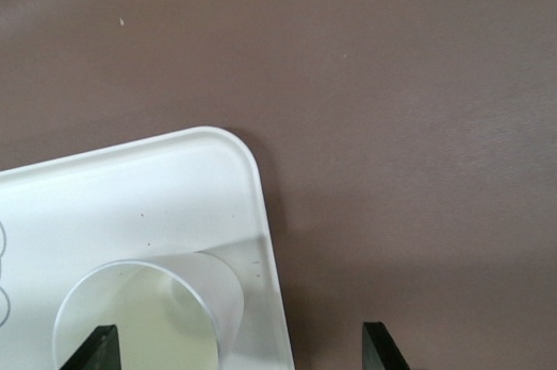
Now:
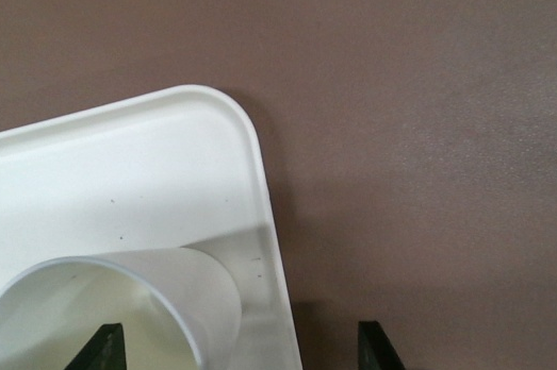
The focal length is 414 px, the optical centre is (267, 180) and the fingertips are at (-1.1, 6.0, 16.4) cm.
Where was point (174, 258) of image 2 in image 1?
[193, 262]
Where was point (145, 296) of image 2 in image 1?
[167, 289]
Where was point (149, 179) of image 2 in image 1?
[171, 198]
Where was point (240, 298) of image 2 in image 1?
[243, 294]
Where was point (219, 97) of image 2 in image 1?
[227, 136]
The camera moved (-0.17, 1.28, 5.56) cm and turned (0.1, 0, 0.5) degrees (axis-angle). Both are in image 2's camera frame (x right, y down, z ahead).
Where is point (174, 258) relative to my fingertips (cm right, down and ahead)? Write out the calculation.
Match in image 1: (193, 262)
Lens distortion: small
Corrected for the turn = (193, 262) rotated by (-0.1, 0, -0.5) degrees = (194, 263)
Shift in x = 194 − 174 = 20 px
Pixels from centre = 194 − 267 = -73 px
Depth = (focal length × move right − pixels from centre × move ahead) / shift = (414 × (-0.17) − (-73) × 5.56) / 20 = (-70.38 − (-405.88)) / 20 = 335.5 / 20 = 16.8 cm
Right of the camera = (x − centre x) × depth / focal length = (174 − 267) × 16.8 / 414 = -3.8 cm
Down from the camera = (y − centre y) × depth / focal length = (258 − 180) × 16.8 / 414 = 3.2 cm
Offset = (right, down, depth) − fingertips = (-3.8, 3.2, 16.8) − (-1.1, 6.0, 16.4) = (-2.7, -2.8, 0.4) cm
Between the fingers? no
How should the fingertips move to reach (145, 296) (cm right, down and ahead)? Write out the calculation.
Match in image 1: (167, 289)
Lens distortion: small
Corrected for the turn = (167, 289) rotated by (-0.1, 0, -0.5) degrees = (168, 291)
Shift in x = 168 − 145 = 23 px
Pixels from centre = 168 − 267 = -99 px
Depth = (focal length × move right − pixels from centre × move ahead) / shift = (414 × (-0.17) − (-99) × 5.56) / 23 = (-70.38 − (-550.44)) / 23 = 480.06 / 23 = 20.9 cm
Right of the camera = (x − centre x) × depth / focal length = (145 − 267) × 20.9 / 414 = -6.2 cm
Down from the camera = (y − centre y) × depth / focal length = (296 − 180) × 20.9 / 414 = 5.9 cm
Offset = (right, down, depth) − fingertips = (-6.2, 5.9, 20.9) − (-1.1, 6.0, 16.4) = (-5.1, -0.1, 4.5) cm
Between the fingers? no
